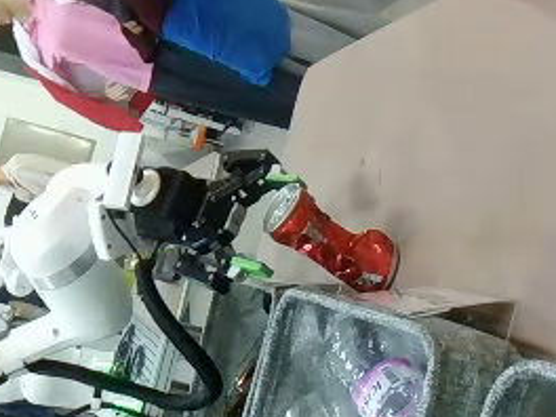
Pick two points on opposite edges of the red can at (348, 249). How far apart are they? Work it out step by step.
Real size ≈ 12.8 cm
Endpoints: (272, 205), (395, 276)
Size in pixels = sqrt((395 - 272)^2 + (276 - 205)^2) = 142 px
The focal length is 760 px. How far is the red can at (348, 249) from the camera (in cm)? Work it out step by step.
Depth = focal length * real size / size in pixels = 760 * 12.8 / 142 = 68.5 cm
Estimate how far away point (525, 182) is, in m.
0.50
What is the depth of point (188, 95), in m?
2.64
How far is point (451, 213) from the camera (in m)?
0.60
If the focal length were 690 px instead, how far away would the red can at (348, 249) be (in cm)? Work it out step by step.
Depth = focal length * real size / size in pixels = 690 * 12.8 / 142 = 62.2 cm
